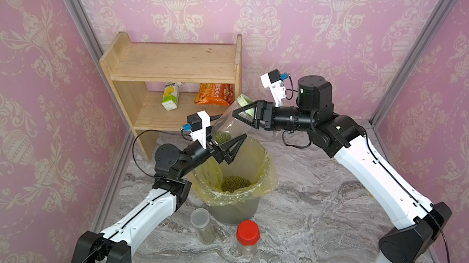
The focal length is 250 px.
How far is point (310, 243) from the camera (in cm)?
86.7
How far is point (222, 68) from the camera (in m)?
0.781
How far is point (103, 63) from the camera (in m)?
0.725
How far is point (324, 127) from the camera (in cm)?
52.0
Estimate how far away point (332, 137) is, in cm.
50.5
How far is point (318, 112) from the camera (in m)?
0.529
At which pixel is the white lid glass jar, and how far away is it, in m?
(200, 218), 0.742 m
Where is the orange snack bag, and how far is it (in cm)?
(207, 93), 97.2 cm
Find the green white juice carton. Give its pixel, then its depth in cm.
(171, 90), 97.1 cm
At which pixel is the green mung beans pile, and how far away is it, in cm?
(229, 184), 97.2 cm
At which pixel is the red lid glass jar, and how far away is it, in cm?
(248, 232), 76.1 cm
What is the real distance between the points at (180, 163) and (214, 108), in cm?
43.2
